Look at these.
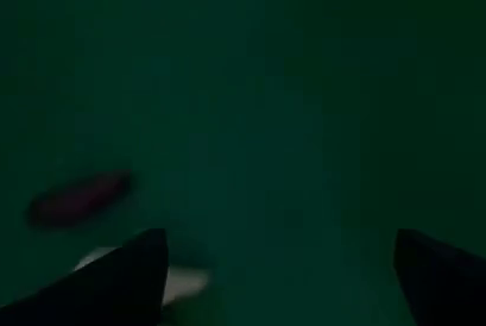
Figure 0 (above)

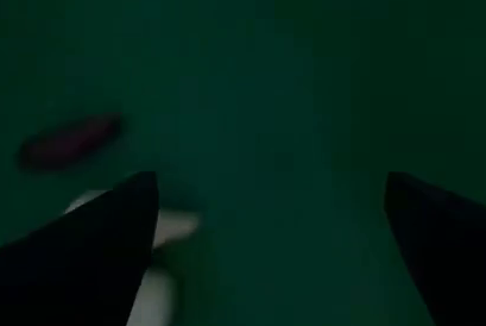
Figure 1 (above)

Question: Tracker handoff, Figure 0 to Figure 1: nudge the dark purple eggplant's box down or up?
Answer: Up.

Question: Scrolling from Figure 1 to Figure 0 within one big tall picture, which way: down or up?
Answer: Up.

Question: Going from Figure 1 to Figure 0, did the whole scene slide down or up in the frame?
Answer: Down.

